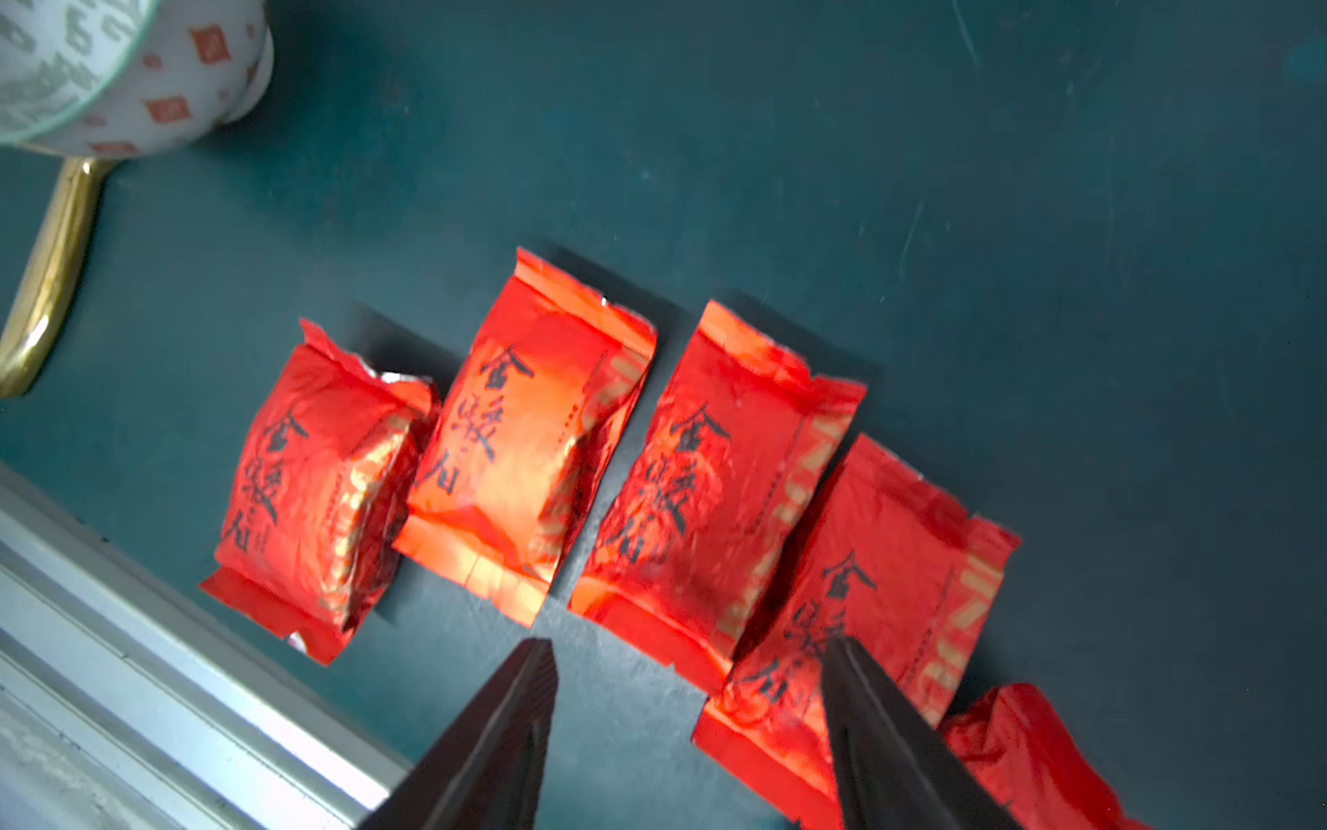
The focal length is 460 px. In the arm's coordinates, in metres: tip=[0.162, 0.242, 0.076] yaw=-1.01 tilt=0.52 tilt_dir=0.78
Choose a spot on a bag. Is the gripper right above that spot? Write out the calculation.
Bag: at (883, 575)
Where the gripper would land: (693, 593)
Gap right in the image ≈ 0.055 m
Gap up in the image ≈ 0.008 m
Image right, in the arm's axes = (cos(yaw), sin(yaw)) = (cos(-1.01), sin(-1.01)) = (0.532, -0.847)
Image up, in the arm's axes = (-sin(yaw), cos(yaw)) = (0.847, 0.532)
Move = gap right × image right + gap up × image up = 0.055 × (0.532, -0.847) + 0.008 × (0.847, 0.532) = (0.036, -0.042) m
Goal = tip + move = (0.162, 0.242) + (0.036, -0.042) = (0.198, 0.200) m
Length of the move = √(0.036² + (-0.042)²) = 0.055 m
Lined up (within 0.02 m)? 0.055 ≥ 0.02, so no
